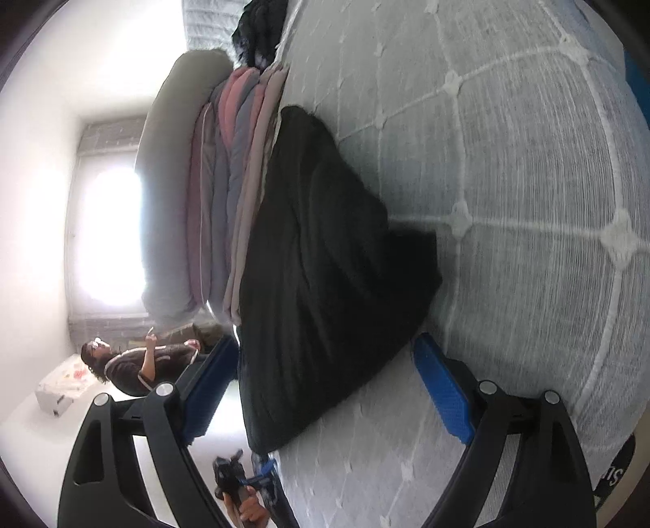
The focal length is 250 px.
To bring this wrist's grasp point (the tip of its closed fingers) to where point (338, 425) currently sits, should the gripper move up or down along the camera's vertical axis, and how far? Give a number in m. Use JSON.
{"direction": "down", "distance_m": 0.108}

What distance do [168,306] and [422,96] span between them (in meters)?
0.899

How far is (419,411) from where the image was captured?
116 millimetres

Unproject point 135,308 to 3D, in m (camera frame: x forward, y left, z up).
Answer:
(2.136, 2.066, -0.370)

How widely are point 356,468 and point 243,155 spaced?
0.671 metres

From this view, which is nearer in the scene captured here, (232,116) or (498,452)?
(498,452)

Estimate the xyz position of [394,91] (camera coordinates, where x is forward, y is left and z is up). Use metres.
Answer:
(0.131, -0.046, 0.122)

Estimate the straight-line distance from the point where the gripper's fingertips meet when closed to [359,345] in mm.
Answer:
21

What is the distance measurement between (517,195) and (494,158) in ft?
0.063

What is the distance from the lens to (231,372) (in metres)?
0.103

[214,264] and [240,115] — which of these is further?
[214,264]

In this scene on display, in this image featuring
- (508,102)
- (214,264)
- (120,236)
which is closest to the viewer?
(508,102)

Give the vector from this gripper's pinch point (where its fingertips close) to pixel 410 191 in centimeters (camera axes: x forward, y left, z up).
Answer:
(0.0, -4.5, 8.3)

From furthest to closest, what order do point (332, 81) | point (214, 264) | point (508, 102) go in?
point (214, 264), point (332, 81), point (508, 102)

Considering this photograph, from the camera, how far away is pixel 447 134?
0.099 metres

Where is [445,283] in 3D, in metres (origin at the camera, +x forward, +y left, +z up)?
(0.108, -0.055, -0.004)

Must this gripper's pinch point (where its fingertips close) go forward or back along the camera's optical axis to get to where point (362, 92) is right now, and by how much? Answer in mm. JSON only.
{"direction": "forward", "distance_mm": 39}

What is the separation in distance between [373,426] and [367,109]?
23.8 centimetres

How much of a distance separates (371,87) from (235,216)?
0.594m

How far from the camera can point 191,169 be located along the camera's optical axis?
1.879 feet

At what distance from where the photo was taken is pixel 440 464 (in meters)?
0.093

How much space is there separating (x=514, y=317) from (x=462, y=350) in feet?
0.099

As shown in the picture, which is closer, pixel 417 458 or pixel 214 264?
pixel 417 458

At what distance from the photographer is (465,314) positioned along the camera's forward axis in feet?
0.316

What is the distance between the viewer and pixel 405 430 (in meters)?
0.125

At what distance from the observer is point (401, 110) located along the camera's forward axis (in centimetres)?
12.9

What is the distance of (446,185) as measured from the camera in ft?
0.343
